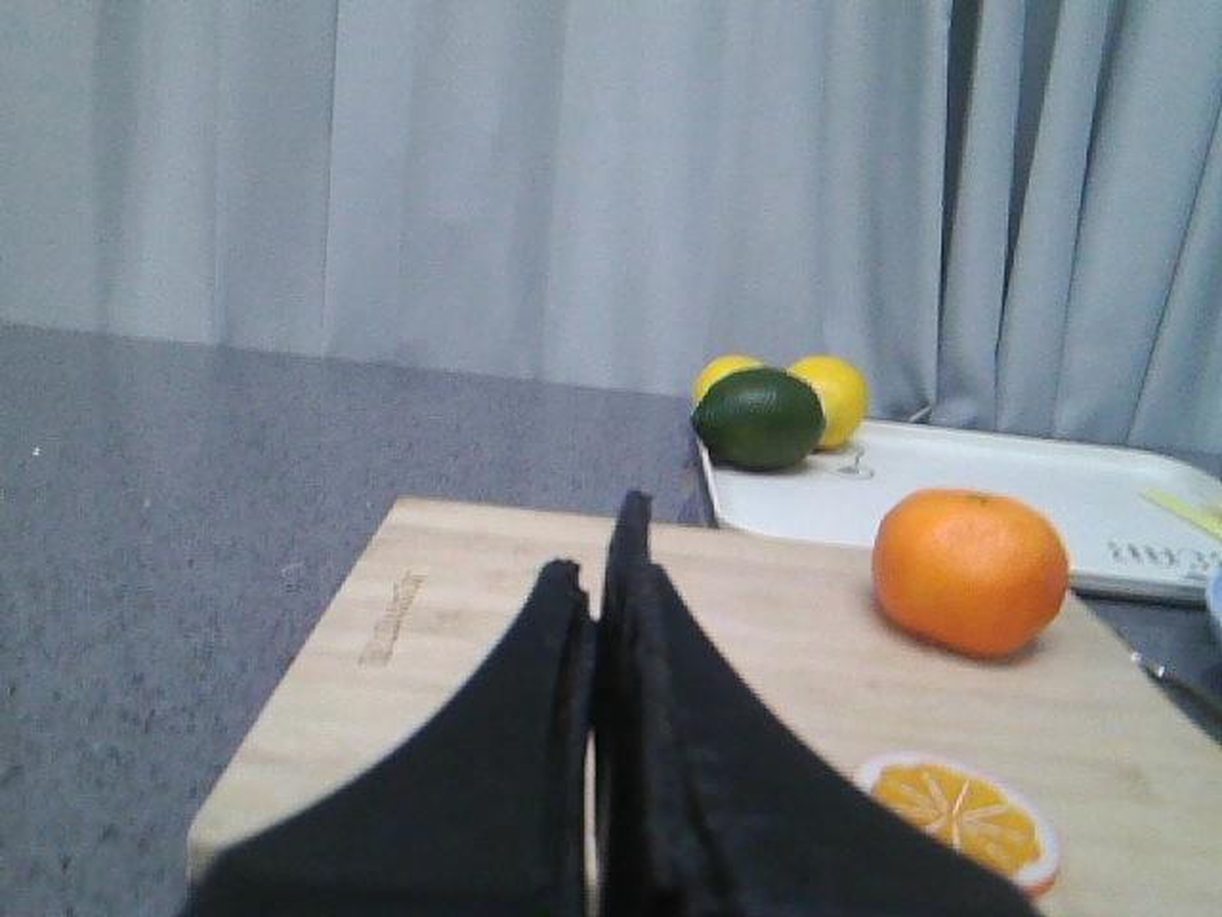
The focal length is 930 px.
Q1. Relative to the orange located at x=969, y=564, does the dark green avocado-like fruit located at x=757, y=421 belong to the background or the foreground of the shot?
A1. the background

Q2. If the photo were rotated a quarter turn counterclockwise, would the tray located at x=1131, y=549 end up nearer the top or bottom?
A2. top

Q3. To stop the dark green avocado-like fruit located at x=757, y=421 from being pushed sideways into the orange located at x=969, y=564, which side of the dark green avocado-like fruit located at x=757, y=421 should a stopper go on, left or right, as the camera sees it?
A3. right

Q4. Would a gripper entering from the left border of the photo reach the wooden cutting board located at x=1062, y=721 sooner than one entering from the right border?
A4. no

